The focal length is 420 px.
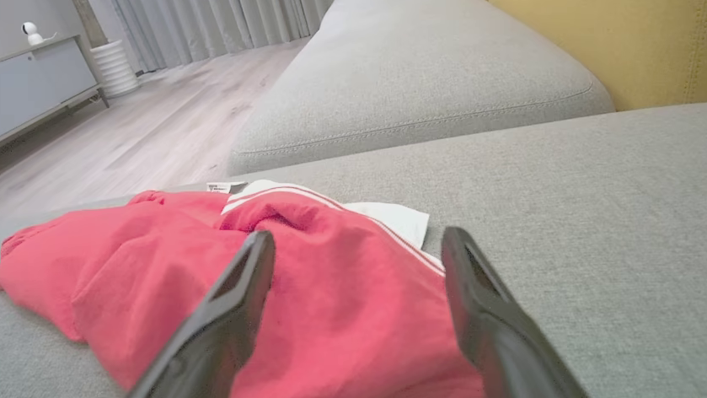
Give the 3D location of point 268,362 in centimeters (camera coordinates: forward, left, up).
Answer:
(15.3, 3.2, -6.1)

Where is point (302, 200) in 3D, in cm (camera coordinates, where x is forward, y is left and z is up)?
(19.2, 2.4, -0.1)

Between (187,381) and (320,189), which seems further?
(320,189)

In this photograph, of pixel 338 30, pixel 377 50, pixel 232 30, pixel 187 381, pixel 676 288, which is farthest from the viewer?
pixel 232 30

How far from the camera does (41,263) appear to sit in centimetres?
27.4

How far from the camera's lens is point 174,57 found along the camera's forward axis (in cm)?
373.7

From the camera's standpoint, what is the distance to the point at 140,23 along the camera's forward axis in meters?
3.612

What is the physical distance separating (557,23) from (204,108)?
1.880 meters

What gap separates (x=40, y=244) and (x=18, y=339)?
0.236 ft

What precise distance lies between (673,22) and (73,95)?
9.862 ft

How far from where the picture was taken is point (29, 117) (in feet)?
7.273

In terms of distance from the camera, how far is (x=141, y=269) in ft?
0.619

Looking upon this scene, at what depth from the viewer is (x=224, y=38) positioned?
3.627m

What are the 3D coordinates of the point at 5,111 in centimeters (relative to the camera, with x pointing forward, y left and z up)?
(207.6, 178.0, 44.7)

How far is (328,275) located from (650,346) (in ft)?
0.446

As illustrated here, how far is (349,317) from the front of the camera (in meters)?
0.160

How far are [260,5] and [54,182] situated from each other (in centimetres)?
237.0

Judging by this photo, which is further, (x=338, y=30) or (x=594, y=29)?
(x=338, y=30)

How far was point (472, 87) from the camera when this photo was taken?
22.21 inches

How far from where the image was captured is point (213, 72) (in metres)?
3.058

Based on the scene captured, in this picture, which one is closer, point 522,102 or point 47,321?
point 47,321

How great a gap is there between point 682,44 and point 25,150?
290.2 cm

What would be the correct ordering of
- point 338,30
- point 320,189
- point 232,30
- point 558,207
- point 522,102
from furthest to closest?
point 232,30
point 338,30
point 522,102
point 320,189
point 558,207
